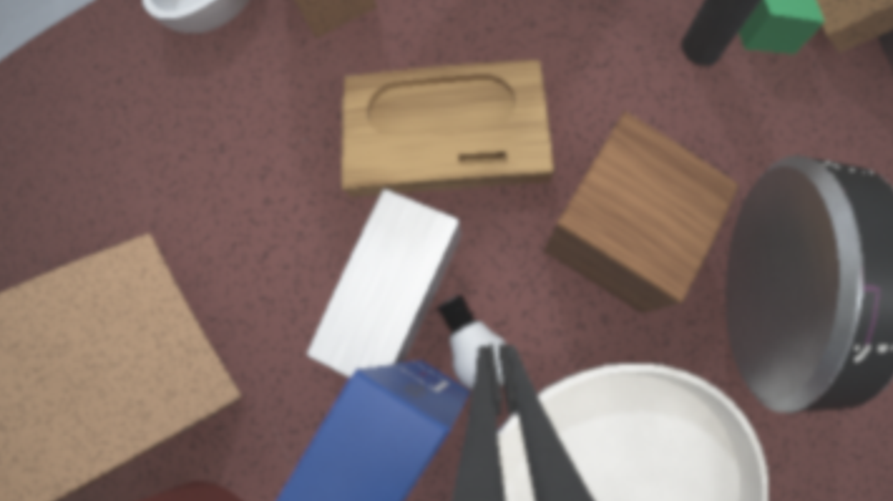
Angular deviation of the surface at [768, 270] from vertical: 0°
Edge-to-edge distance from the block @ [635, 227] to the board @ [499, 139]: 1.2 cm
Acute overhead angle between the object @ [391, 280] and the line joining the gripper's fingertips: 64°
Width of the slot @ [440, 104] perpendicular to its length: 2.5 cm
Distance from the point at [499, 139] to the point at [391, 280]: 6.8 cm
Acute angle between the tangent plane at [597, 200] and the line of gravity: 90°
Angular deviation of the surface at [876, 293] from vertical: 79°
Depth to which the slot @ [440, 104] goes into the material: 0.5 cm
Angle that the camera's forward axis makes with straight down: 12°
